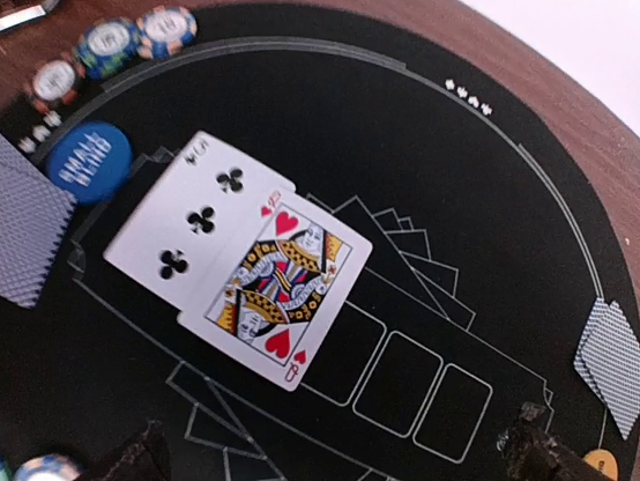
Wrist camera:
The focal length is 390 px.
Query: At what distance from the camera does the point at column 452, row 368 appear?
(A) 2.1 inches
(B) 7.4 inches
(C) 4.8 inches
(D) 3.2 inches
Result: B
Query: Range to the point at column 259, row 19?
(A) 9.6 inches
(B) 5.5 inches
Result: A
Query: How far is the point at column 227, row 68 from where the picture was taken?
(A) 8.8 inches
(B) 2.1 inches
(C) 4.3 inches
Result: A
Query: does the point at column 305, row 72 sit closer to the lens than the point at column 99, row 291 does
(A) Yes
(B) No
Result: B
Query: Is the point at column 304, row 103 at a shallower depth than the point at column 562, row 153?
(A) Yes
(B) No
Result: A
Query: Straight-line distance, the point at column 452, row 368 to the point at column 259, row 19?
(A) 10.0 inches
(B) 20.7 inches
(C) 4.9 inches
Result: A
